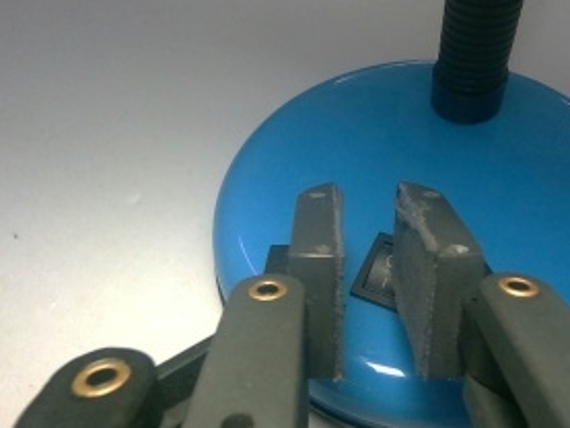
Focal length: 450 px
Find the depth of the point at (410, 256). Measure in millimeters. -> about 89 millimeters
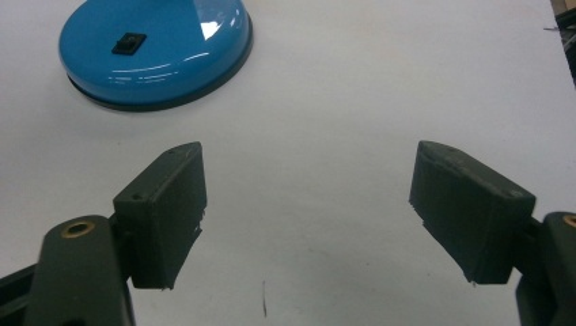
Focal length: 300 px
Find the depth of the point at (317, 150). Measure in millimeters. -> about 180 millimeters
